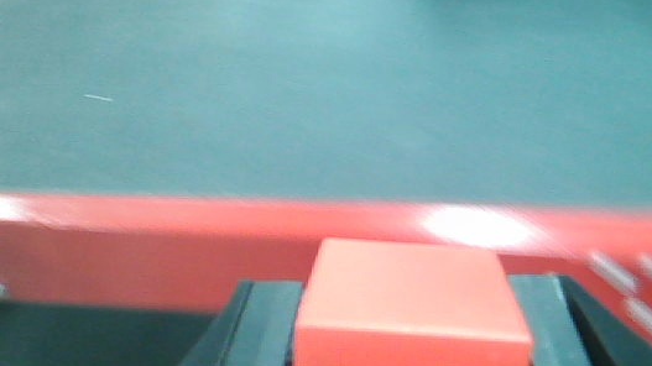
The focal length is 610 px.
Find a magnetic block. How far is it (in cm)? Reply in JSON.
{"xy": [410, 354], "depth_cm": 8.4}
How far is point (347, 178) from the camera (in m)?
0.556
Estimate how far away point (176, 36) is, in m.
0.785
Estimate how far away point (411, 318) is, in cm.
8.6
